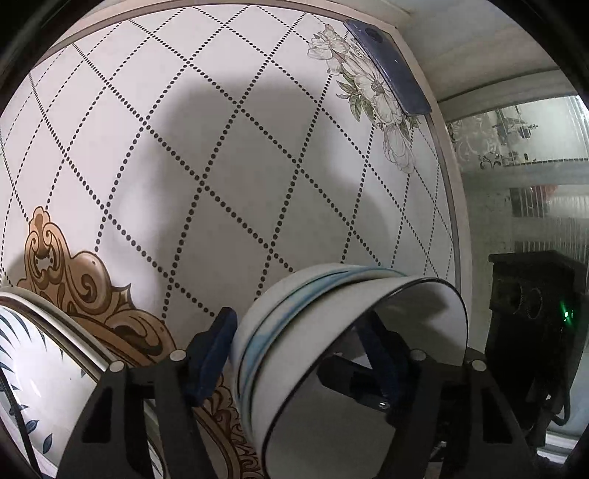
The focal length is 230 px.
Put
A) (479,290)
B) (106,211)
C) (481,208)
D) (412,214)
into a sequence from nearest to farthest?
(106,211) < (412,214) < (481,208) < (479,290)

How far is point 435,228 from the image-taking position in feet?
0.737

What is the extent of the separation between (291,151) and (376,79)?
15.8cm

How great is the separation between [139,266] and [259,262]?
0.259ft

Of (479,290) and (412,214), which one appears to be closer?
(412,214)

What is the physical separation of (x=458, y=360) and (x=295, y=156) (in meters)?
0.169

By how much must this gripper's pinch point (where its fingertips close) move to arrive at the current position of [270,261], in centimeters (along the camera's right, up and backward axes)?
(-1.6, 2.7, -1.8)

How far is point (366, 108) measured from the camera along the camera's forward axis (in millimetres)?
179

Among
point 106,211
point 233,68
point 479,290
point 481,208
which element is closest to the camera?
point 106,211

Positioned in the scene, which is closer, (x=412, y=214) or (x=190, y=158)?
(x=190, y=158)

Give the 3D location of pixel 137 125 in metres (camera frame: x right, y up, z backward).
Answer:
(-0.105, 0.083, -0.105)

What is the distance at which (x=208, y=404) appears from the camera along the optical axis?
131 mm

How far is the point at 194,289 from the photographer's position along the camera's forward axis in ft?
0.422

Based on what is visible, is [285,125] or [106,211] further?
[285,125]

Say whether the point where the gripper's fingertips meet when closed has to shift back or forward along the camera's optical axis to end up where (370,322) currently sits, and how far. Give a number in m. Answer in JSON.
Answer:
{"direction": "back", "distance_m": 0.036}

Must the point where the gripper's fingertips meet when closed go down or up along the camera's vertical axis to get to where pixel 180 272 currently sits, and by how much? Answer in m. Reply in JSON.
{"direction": "up", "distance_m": 0.021}

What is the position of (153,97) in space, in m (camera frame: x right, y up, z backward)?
(-0.099, 0.107, -0.107)

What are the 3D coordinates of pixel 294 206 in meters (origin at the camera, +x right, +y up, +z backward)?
(0.000, 0.030, -0.153)

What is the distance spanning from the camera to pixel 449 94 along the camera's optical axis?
25.7cm

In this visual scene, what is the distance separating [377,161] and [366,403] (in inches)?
7.39

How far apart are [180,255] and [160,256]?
1.3 cm

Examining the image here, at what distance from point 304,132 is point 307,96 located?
1.46 inches

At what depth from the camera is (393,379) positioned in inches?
2.60

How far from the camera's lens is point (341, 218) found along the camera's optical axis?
0.557ft

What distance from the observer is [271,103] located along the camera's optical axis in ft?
0.468

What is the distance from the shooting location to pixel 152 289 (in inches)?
4.62

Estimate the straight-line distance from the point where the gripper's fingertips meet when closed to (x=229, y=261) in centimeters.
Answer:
5.0
